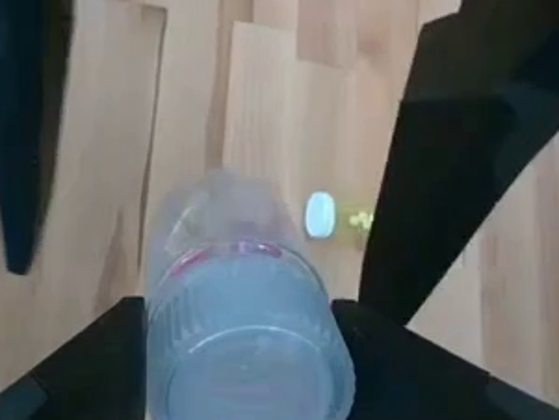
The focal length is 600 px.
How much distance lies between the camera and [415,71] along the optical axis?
0.14 m

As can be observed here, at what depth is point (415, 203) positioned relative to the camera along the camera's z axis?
12.3 centimetres

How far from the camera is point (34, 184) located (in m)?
0.10

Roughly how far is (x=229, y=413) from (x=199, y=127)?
0.29 metres

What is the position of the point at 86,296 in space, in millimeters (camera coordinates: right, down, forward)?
(-106, 48, 320)

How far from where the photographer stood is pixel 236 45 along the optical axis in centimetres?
38.8

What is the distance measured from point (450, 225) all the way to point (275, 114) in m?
0.28

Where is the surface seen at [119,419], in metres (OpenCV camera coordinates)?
(-0.021, 0.028, 0.077)

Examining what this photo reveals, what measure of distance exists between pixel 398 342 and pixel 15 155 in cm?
6.7

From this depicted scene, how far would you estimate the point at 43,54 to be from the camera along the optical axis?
0.09m

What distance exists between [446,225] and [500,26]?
1.47 inches

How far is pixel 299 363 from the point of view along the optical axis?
0.09m

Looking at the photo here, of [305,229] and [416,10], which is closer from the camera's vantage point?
[305,229]

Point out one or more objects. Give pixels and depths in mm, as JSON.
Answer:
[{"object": "bottle", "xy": [240, 342], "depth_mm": 89}]

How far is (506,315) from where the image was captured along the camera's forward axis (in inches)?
16.16

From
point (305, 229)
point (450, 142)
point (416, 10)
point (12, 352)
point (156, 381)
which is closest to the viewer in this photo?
point (156, 381)

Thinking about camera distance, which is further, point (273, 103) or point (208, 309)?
point (273, 103)

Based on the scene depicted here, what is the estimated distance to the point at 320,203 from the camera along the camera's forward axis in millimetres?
375
